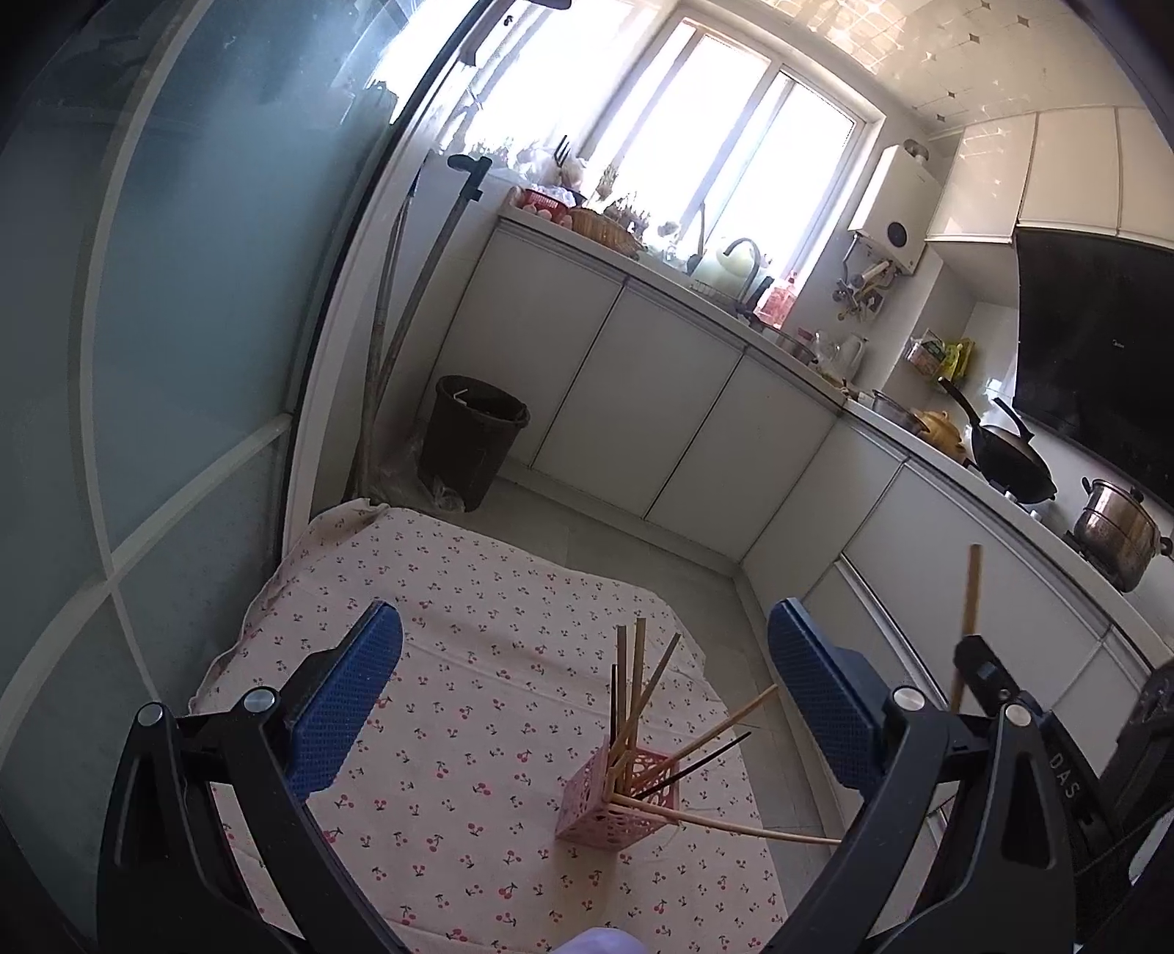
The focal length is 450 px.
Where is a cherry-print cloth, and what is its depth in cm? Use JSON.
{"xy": [438, 813], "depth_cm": 29.9}
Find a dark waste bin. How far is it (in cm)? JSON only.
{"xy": [475, 425], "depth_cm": 103.8}
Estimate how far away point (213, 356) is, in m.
0.219
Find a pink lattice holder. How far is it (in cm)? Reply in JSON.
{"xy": [593, 823], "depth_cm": 30.4}
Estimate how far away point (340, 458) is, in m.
0.771
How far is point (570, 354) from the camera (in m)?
1.249
